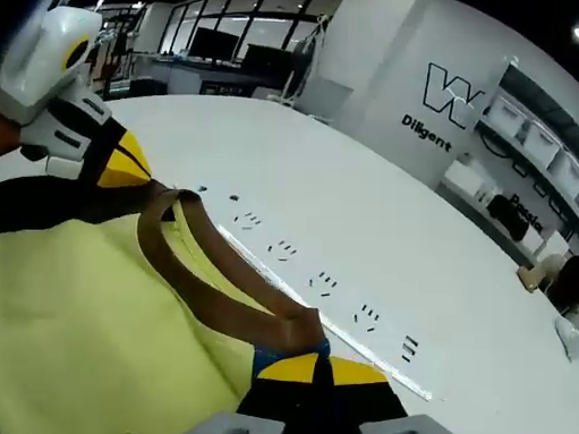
How far is point x=257, y=307 from me, looking through this camera? In cm, please. Leave out the unit.
12.8
does the flat white template at x=358, y=304 sit further than 30 cm away from the lens
No
Find the depth of point x=482, y=269. In cm, please. Leave out the unit.
31.6
Find the depth of point x=305, y=189. In cm, please. Leave out the unit.
29.5
Point x=298, y=117 to the flat white template at x=358, y=304, how far? In cm, please. Leave out the unit.
67.6
Which sits further from the lens, point x=162, y=366 or point x=312, y=213?
point x=312, y=213
What's the depth to point x=297, y=47? In cm, please. Leave out the unit.
192.1
